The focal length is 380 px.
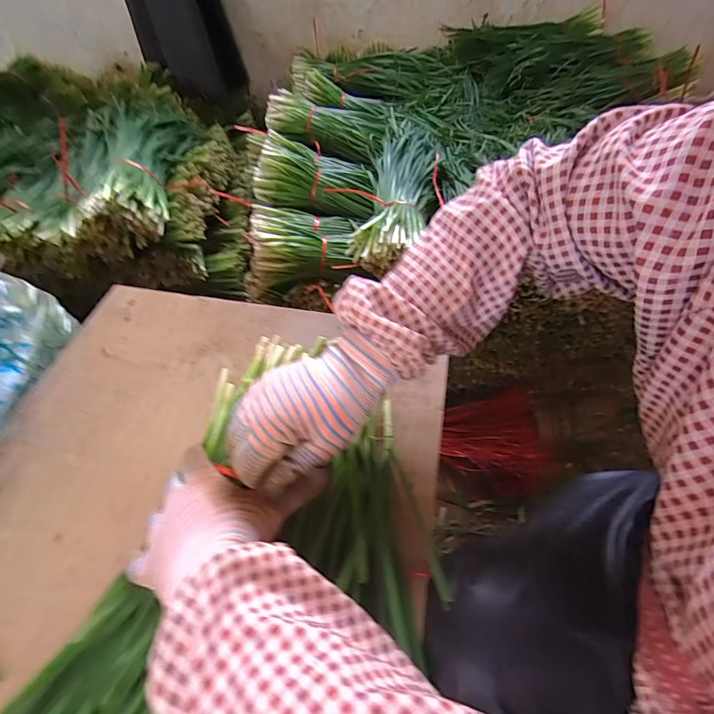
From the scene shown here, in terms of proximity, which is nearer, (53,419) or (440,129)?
(53,419)

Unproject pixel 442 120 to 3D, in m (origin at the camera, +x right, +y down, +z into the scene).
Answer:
(0.243, -0.673, 1.051)

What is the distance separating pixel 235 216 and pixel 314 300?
15.61 inches

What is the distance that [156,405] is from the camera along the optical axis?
17.61 inches

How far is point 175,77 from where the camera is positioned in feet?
4.13

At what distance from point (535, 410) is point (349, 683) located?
806mm

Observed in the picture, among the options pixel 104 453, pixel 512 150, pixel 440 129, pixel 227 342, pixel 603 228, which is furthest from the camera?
pixel 440 129

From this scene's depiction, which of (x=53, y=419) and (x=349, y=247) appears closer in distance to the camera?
(x=53, y=419)

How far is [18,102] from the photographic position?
38.51 inches

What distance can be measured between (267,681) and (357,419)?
15.1cm

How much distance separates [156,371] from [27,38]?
5.079 feet

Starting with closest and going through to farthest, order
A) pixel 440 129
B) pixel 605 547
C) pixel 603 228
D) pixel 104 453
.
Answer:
pixel 603 228
pixel 605 547
pixel 104 453
pixel 440 129

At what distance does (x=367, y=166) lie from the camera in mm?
881

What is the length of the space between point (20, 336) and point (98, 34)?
135.0 centimetres

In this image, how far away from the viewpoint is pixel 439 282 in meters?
0.28

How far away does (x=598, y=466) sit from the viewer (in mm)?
759

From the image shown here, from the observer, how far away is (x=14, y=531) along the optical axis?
0.38 metres

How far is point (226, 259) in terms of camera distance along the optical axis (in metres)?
0.87

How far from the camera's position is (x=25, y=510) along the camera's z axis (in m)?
0.39

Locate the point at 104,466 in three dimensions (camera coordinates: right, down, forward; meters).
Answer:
(-0.264, 0.114, 0.408)

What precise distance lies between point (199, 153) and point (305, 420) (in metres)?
0.81

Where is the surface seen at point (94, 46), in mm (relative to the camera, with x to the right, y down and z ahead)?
(-862, -1026, 1250)

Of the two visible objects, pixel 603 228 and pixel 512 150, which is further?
pixel 512 150
